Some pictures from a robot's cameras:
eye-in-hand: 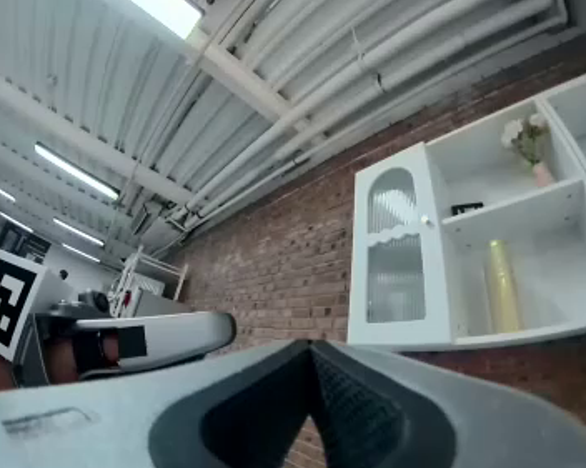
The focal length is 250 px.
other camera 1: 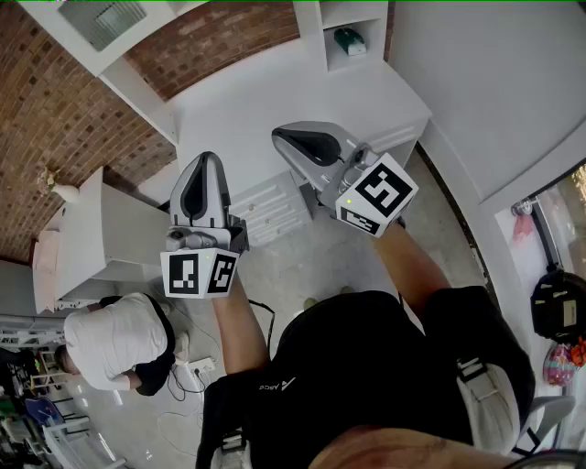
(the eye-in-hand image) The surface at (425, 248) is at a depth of 66.4cm.
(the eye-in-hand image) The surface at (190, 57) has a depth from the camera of 146.5cm.
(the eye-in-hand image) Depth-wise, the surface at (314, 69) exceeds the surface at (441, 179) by 77.8cm.
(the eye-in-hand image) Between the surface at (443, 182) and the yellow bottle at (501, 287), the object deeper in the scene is the surface at (443, 182).
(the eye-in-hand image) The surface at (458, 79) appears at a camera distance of 113.1cm.
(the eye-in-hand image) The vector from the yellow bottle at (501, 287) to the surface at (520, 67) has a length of 132.9cm.
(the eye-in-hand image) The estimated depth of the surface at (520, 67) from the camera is 88.1cm.
